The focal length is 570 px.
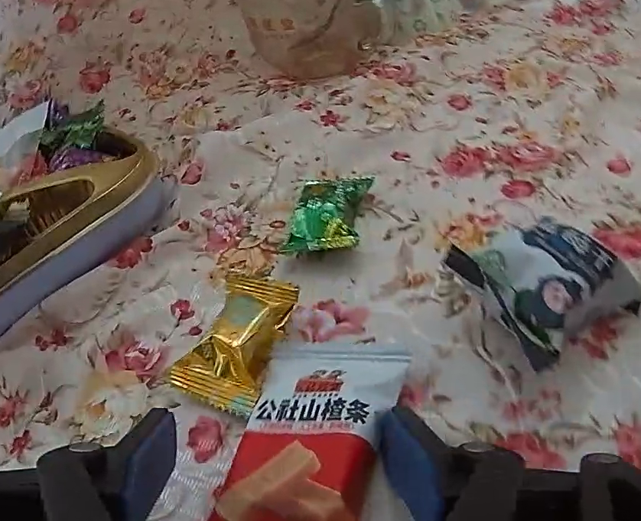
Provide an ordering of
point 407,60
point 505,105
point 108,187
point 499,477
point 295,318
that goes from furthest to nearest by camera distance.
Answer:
1. point 407,60
2. point 505,105
3. point 108,187
4. point 295,318
5. point 499,477

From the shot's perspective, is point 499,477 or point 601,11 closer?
point 499,477

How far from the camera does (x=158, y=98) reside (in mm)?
407

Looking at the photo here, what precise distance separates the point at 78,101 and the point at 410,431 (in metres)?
0.385

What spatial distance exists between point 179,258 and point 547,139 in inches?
7.37

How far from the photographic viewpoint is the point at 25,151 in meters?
0.276

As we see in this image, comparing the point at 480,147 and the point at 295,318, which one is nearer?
the point at 295,318

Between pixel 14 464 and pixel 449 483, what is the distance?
0.521 feet

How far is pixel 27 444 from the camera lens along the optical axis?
0.184 meters

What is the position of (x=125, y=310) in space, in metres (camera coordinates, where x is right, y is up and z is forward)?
(-0.081, -0.020, 0.227)

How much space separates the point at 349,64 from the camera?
384mm

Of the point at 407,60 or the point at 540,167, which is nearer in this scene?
the point at 540,167

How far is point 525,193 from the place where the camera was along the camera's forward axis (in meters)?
0.239

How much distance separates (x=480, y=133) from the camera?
28.2 centimetres

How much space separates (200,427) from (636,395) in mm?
140

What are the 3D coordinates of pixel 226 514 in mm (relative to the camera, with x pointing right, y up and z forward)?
(-25, -70, 145)

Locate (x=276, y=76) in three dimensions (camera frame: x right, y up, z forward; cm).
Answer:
(-3.1, 13.5, 40.1)

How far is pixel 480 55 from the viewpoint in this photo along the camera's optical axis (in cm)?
34.9

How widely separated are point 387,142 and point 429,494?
0.216 m

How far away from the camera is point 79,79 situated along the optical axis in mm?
395

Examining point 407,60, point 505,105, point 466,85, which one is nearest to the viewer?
point 505,105

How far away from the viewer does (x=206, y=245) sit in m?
0.250

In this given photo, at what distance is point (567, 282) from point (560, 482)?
0.084 m
